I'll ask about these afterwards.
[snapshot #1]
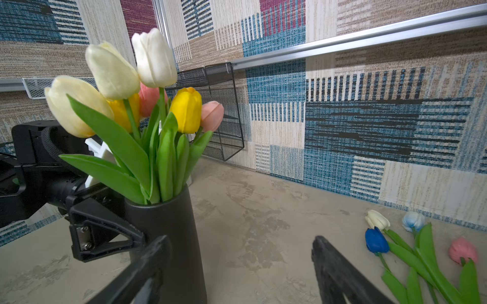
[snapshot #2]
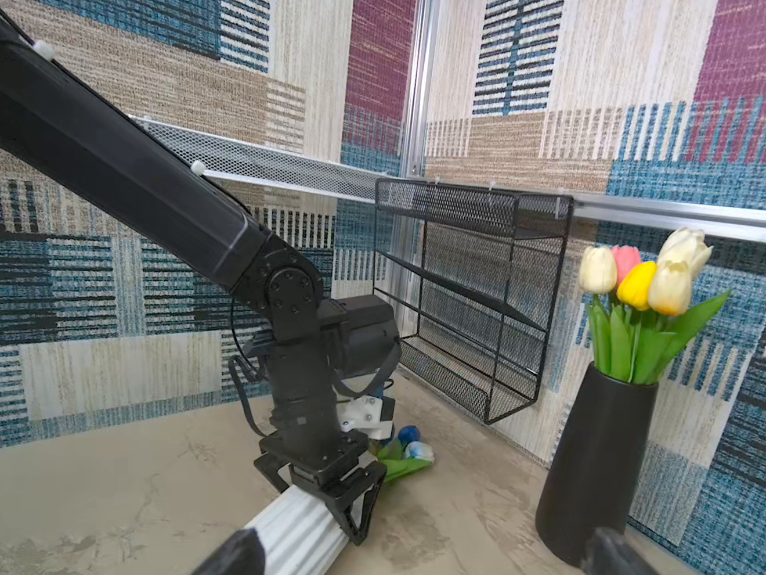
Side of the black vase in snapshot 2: right.
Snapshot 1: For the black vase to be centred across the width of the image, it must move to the right.
